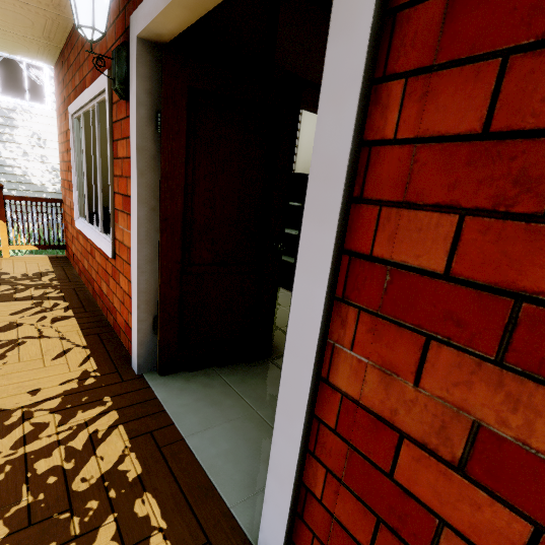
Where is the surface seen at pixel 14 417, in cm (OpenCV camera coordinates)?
(-147, 83, 176)

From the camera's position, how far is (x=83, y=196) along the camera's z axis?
411cm

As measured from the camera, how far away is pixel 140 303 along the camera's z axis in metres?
2.20

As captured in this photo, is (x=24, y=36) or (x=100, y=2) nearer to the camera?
(x=100, y=2)

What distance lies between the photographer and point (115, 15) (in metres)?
2.25

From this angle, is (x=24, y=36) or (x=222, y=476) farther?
(x=24, y=36)

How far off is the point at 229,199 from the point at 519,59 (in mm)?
1896

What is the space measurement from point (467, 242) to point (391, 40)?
455mm

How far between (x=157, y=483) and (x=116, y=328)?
5.73 feet

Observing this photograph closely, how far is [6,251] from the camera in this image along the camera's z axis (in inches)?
192

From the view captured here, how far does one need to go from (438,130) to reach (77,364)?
2.63 meters

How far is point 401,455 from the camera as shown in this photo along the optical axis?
2.40ft

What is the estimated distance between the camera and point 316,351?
88cm

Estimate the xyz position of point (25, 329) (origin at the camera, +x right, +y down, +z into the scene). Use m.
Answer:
(-2.18, 0.51, 2.77)

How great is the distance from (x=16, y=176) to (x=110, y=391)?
1246 centimetres

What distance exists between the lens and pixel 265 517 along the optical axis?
1108mm

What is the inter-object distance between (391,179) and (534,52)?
0.91 feet

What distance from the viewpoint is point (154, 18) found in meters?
1.62

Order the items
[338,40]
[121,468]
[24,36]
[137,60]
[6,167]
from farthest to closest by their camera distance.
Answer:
[6,167], [24,36], [137,60], [121,468], [338,40]

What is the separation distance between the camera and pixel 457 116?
2.04 ft

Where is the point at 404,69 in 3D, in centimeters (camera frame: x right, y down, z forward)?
(27, -41, 69)

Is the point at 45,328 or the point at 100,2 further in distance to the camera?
the point at 45,328

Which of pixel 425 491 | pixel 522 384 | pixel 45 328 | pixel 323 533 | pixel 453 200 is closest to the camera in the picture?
pixel 522 384
